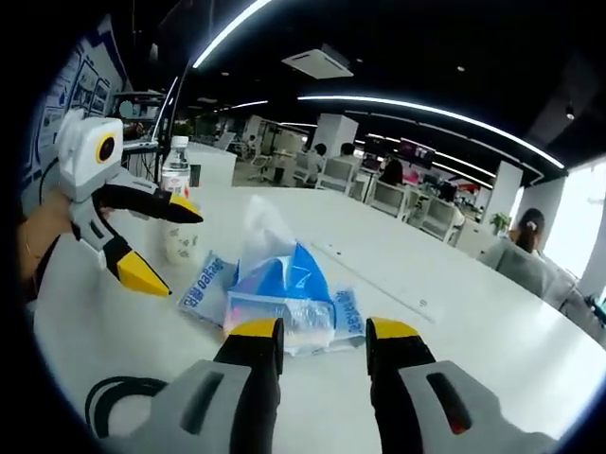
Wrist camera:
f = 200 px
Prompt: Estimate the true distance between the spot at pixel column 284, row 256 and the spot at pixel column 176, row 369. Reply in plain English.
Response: Somewhere around 0.159m.

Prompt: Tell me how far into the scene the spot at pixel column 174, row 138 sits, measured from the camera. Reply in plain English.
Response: Around 0.248m.

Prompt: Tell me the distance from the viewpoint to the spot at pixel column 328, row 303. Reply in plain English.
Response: Approximately 0.167m.

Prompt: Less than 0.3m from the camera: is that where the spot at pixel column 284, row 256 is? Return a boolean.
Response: true

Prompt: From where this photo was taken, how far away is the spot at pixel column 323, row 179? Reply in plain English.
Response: The camera is 3.034m from the spot at pixel column 323, row 179.

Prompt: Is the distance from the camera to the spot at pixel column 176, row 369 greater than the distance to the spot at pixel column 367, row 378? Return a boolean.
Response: false

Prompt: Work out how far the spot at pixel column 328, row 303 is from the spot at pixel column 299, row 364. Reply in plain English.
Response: 0.077m or so.

